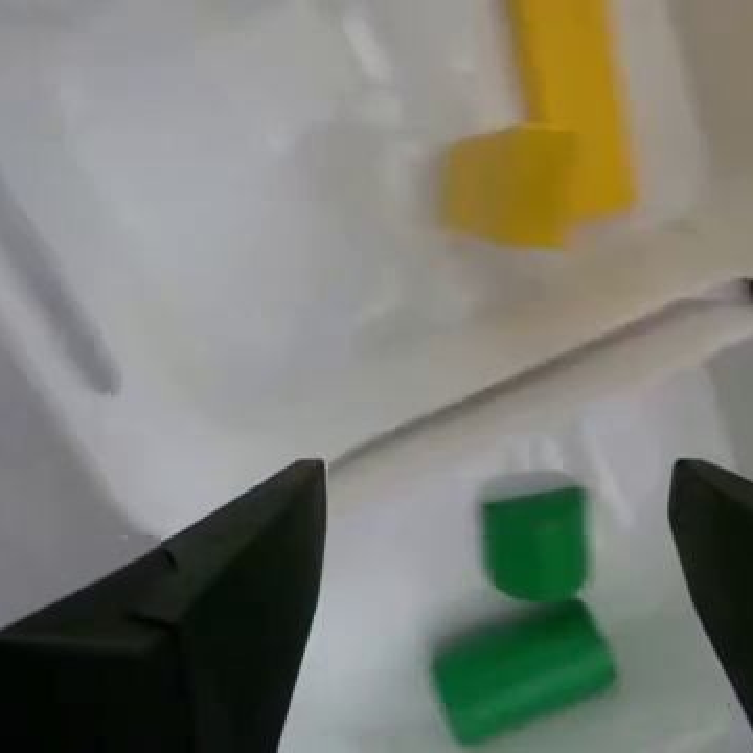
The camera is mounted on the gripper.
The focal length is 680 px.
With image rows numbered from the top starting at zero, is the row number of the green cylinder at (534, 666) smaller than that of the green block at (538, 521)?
no
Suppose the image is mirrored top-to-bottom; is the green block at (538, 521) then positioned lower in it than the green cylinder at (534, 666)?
yes
